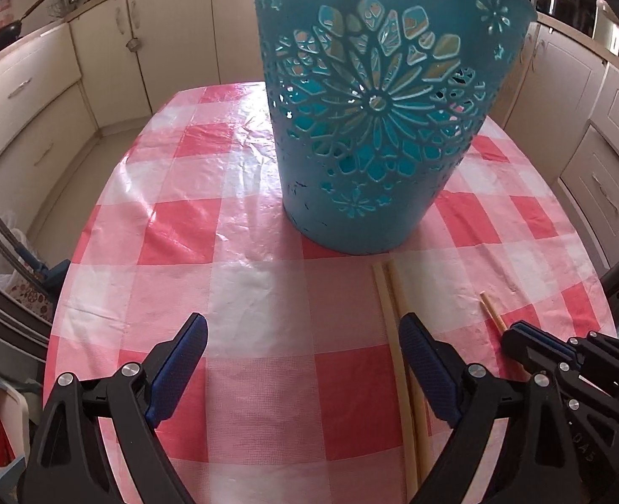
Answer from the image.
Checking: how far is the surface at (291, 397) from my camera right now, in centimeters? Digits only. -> 11.0
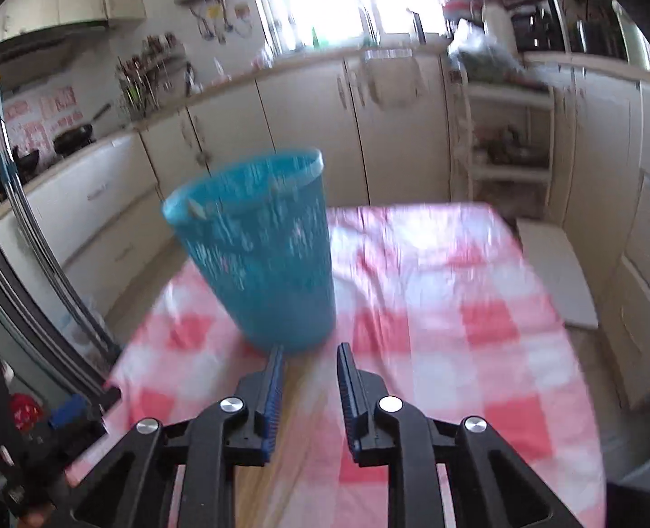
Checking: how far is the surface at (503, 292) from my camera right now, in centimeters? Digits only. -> 25.7
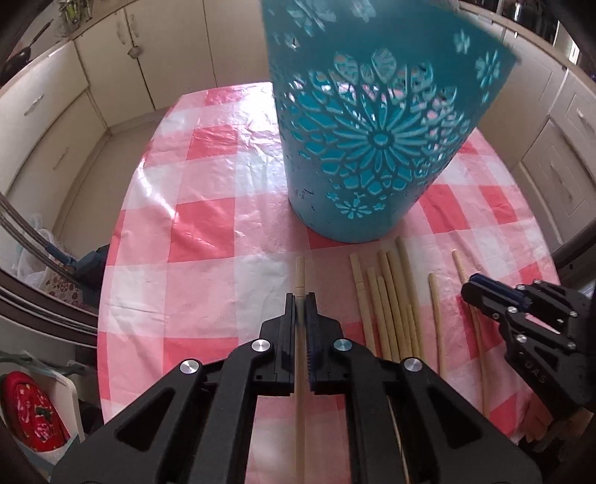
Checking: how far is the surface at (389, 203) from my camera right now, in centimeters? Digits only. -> 12.0
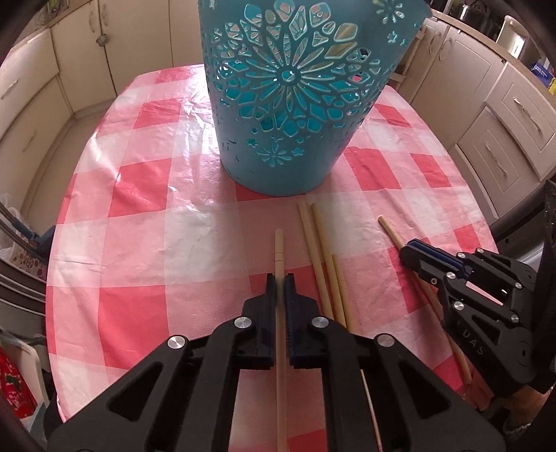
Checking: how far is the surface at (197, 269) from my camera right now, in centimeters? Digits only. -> 12.8
